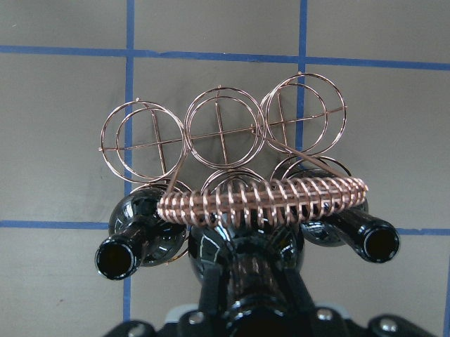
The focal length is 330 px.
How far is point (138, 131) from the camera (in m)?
0.45
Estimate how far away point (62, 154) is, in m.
0.45
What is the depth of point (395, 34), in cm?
45.3
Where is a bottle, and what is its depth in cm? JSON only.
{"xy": [144, 240], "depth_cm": 22.4}
